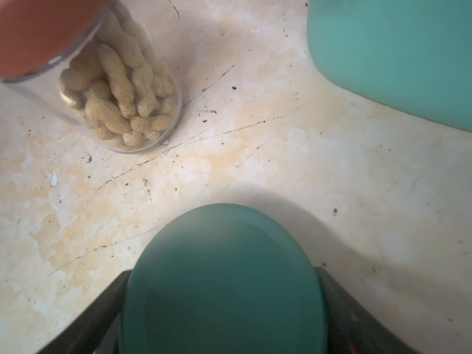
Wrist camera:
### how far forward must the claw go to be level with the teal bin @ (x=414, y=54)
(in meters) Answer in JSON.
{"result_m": 0.052}

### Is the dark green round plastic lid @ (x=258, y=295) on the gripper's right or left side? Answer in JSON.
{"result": "right"}

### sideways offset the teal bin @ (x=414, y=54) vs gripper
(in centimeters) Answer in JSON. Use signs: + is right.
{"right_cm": 9.6}

